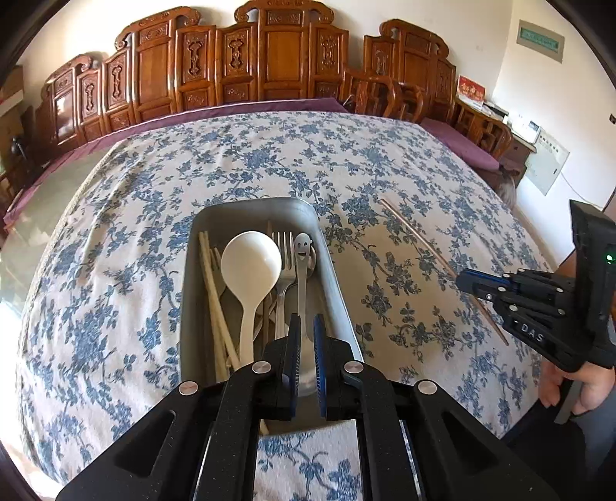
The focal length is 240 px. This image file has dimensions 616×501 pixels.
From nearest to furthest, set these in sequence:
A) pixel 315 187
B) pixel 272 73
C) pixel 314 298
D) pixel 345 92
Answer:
pixel 314 298, pixel 315 187, pixel 272 73, pixel 345 92

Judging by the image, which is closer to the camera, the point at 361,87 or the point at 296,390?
the point at 296,390

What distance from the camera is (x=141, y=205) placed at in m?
0.30

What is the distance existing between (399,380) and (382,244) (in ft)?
0.54

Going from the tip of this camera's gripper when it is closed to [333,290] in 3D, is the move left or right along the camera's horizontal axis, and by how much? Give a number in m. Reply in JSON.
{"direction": "right", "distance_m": 0.021}

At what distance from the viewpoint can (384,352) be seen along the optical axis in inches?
7.94

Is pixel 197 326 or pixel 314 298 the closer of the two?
pixel 197 326

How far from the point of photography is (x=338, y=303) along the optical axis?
0.597ft

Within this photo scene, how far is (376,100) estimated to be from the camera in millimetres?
766

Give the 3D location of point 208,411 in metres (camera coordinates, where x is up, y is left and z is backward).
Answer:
(-0.052, 0.035, -0.065)

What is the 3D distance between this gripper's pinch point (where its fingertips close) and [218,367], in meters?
0.10

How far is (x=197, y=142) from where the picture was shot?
0.43 m

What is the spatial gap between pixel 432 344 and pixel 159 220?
0.37 metres

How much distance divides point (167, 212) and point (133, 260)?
0.09 metres

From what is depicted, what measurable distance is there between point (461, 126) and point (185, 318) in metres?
1.73

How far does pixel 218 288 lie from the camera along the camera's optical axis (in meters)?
0.21

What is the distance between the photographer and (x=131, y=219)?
0.918 ft

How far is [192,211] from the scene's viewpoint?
295 mm

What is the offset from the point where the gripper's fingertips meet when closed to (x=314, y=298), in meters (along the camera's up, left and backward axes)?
(-0.001, -0.007, -0.100)

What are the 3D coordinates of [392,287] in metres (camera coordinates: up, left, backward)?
(-0.028, -0.093, -0.247)

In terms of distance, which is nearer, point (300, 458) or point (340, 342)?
point (340, 342)

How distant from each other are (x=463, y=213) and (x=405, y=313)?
0.26 meters

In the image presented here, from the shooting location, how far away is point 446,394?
6.0 cm

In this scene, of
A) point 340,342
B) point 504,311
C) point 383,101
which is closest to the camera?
point 340,342

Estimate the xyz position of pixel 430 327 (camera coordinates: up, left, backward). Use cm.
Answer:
(-6.9, -12.9, -21.9)

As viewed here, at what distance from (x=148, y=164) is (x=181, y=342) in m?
0.42

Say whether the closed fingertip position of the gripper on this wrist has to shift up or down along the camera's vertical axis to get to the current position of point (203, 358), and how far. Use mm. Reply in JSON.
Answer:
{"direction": "down", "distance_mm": 44}
